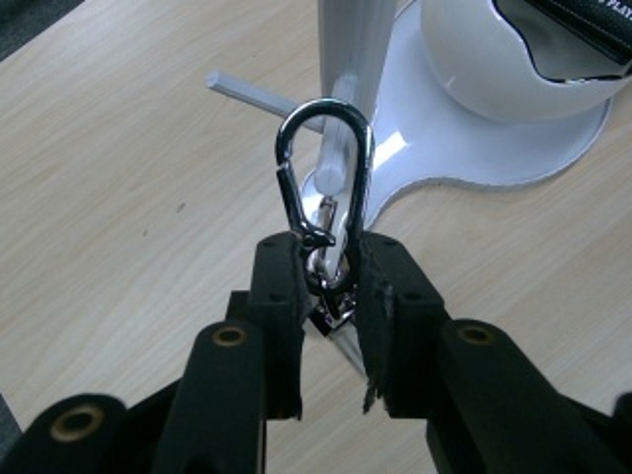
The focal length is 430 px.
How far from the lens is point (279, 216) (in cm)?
32.5

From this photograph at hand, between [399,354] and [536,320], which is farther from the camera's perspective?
[536,320]

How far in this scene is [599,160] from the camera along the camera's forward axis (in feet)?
1.05

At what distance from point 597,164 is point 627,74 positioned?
0.256 feet

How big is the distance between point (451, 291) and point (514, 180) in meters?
0.09

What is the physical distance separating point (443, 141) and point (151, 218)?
229 mm

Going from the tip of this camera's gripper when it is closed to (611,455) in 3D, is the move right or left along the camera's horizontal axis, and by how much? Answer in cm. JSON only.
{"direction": "right", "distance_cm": 3.0}

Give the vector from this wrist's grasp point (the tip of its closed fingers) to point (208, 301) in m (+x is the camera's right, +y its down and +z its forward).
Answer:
(-0.083, 0.040, 0.200)

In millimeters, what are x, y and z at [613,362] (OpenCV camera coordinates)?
(197, 84, 294)

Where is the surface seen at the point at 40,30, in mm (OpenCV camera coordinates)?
(-770, -577, 1147)

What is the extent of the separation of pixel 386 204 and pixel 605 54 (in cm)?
16.1

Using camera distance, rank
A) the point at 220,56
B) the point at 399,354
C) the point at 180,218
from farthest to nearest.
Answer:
the point at 220,56 > the point at 180,218 > the point at 399,354

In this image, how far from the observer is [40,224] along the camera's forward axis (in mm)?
331

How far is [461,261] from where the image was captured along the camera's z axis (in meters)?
0.31

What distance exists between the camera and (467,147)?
318 millimetres

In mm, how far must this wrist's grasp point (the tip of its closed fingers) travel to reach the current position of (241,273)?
213

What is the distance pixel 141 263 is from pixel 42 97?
0.572ft

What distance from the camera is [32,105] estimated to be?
35.1 cm

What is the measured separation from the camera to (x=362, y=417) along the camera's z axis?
294mm

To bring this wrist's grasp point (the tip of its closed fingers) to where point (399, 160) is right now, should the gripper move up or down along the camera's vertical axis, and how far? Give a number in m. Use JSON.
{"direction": "up", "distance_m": 0.063}

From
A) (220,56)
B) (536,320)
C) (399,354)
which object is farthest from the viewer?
(220,56)

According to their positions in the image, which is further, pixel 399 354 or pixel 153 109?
pixel 153 109

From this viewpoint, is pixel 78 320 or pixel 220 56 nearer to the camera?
pixel 78 320

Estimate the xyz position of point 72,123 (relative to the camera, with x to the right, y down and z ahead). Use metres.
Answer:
(-0.205, -0.095, 0.346)

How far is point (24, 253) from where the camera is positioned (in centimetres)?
32.7

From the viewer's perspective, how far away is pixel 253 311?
78 millimetres

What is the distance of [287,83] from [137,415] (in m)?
0.32
